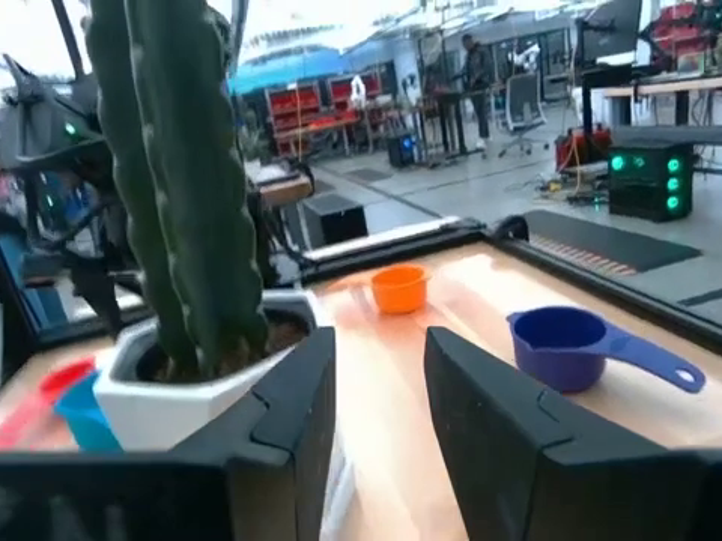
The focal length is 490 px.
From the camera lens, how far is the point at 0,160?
1.229ft

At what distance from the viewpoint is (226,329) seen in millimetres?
274

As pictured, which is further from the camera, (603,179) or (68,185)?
(603,179)

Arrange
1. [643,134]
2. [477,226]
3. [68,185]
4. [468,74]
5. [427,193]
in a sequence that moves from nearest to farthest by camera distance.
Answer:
[68,185]
[477,226]
[643,134]
[427,193]
[468,74]

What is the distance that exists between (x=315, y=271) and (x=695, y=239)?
9.674 feet

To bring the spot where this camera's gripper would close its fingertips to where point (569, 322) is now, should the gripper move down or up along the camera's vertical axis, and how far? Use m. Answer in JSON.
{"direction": "down", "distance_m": 0.027}

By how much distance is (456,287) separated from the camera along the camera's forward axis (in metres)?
0.65

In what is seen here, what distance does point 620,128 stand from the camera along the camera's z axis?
3.72 m

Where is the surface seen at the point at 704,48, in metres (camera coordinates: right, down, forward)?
(2.336, -1.509, 3.357)

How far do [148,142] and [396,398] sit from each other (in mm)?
307

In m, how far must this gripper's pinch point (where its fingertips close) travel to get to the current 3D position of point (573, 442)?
0.05

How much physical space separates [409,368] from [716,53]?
3627 millimetres

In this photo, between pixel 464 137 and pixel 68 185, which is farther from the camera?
pixel 464 137

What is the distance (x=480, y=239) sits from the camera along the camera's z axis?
0.81m

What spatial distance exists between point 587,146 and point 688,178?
118.8 cm

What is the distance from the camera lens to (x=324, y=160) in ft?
20.74

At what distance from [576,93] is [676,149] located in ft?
4.40

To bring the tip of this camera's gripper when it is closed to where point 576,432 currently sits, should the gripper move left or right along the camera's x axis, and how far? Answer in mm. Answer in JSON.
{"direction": "right", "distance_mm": 22}

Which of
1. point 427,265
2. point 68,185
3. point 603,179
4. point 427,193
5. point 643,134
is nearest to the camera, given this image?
point 68,185

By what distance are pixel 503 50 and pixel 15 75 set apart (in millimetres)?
5896

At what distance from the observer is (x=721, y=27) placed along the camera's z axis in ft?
10.66

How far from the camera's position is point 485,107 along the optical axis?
5.92 m

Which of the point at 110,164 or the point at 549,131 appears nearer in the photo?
the point at 110,164

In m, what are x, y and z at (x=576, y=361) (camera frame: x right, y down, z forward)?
(0.166, 0.070, 0.380)

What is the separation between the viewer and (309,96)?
577.8 centimetres

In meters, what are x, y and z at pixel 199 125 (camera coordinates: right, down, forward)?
(-0.078, -0.070, 0.230)

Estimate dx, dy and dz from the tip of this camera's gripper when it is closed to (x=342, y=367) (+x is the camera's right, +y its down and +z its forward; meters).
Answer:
(-0.026, 0.083, 0.396)
